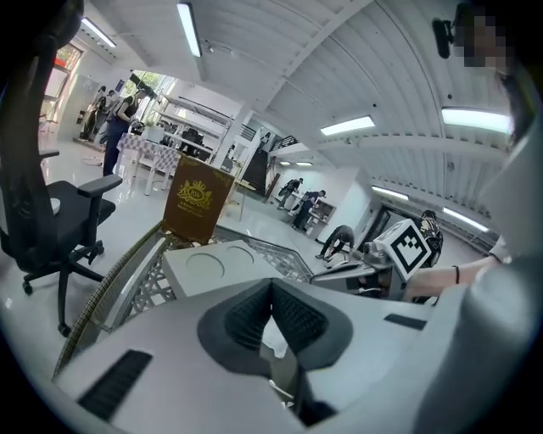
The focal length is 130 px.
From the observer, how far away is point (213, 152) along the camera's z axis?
2551mm

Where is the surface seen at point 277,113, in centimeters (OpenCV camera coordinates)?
(21.3, -285.5, 296.4)

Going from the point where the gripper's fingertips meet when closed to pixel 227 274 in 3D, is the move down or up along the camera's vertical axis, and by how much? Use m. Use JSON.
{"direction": "down", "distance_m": 0.068}

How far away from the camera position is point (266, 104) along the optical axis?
2.502 metres

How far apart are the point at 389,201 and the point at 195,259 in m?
6.067

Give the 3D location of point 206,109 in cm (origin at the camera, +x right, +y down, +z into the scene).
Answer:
(-143.9, -242.3, 222.1)

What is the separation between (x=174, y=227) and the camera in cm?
32.1

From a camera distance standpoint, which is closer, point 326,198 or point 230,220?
point 230,220

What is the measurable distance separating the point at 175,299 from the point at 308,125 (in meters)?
3.928

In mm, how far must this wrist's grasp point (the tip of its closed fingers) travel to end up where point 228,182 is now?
275

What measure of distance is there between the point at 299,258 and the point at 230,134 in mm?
3446

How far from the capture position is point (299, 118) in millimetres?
2783

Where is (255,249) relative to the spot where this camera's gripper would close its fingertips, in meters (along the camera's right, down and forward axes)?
(-0.068, 0.085, 0.409)

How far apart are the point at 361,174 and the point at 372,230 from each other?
2786 millimetres

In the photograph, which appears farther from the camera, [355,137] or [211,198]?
[355,137]

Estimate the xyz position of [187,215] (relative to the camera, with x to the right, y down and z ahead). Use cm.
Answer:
(-23.0, -0.2, 31.9)

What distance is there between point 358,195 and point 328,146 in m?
1.890

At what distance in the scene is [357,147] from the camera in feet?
8.104

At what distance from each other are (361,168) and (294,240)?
305.2cm

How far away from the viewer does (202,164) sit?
287 millimetres

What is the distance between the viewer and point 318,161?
15.144ft

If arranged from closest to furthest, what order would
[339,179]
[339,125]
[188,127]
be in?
[339,125], [188,127], [339,179]

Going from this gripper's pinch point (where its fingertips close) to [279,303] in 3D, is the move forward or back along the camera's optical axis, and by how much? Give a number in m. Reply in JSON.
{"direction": "back", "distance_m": 0.018}

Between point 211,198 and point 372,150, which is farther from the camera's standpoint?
point 372,150

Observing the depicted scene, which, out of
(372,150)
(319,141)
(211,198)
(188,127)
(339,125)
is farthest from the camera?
(319,141)

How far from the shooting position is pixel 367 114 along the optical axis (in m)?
1.510

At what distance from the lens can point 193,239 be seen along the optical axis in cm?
34.2
